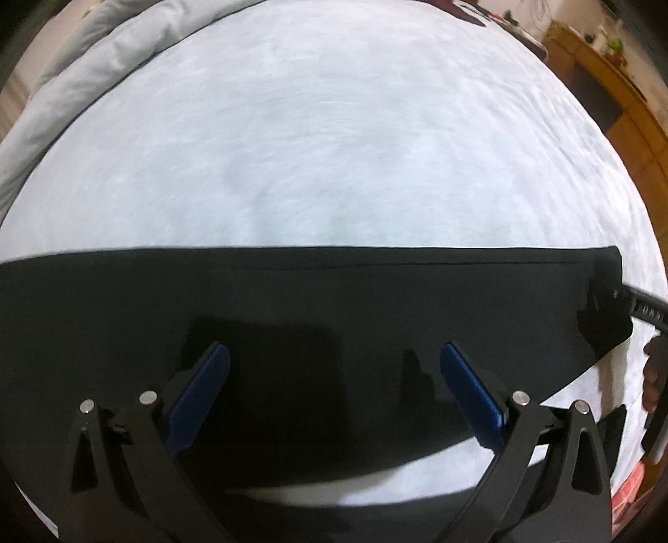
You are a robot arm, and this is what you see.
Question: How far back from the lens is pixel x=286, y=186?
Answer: That's 0.196m.

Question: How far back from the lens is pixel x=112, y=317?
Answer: That's 0.132m.

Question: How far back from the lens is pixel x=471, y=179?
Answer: That's 0.216m.

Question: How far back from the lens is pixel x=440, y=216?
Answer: That's 0.196m.

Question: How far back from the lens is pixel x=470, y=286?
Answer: That's 0.161m.

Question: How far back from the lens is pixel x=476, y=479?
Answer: That's 0.123m.

